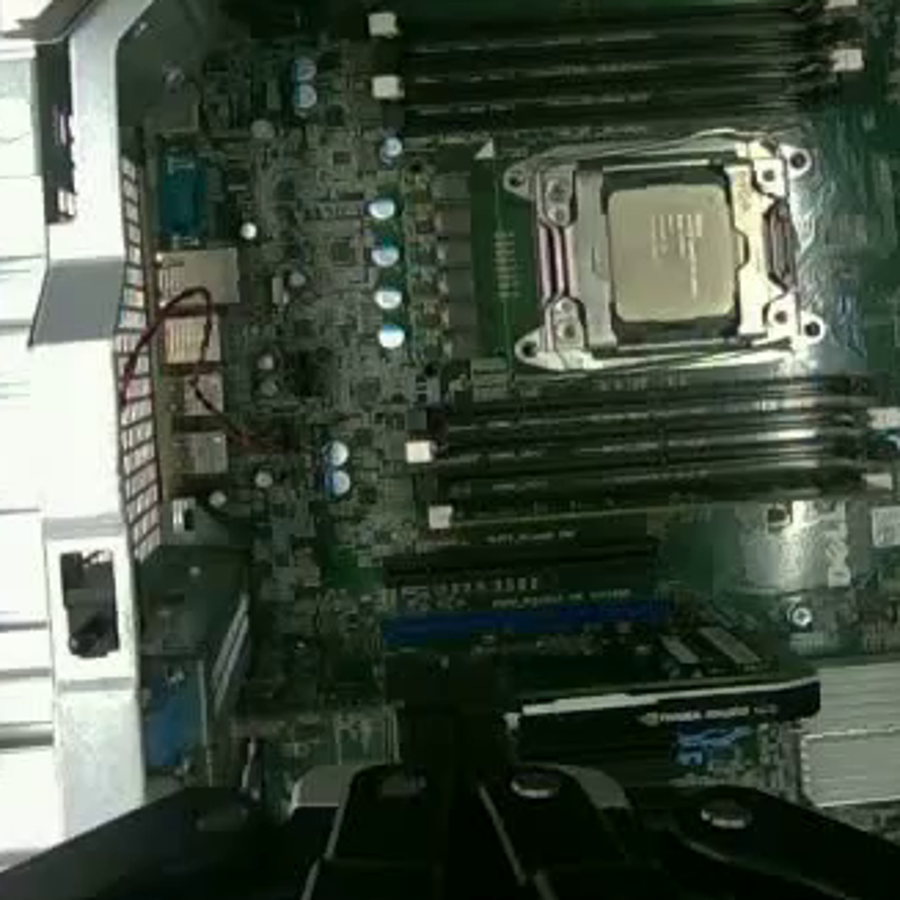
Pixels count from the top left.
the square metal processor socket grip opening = 41 millimetres
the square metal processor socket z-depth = 353 millimetres
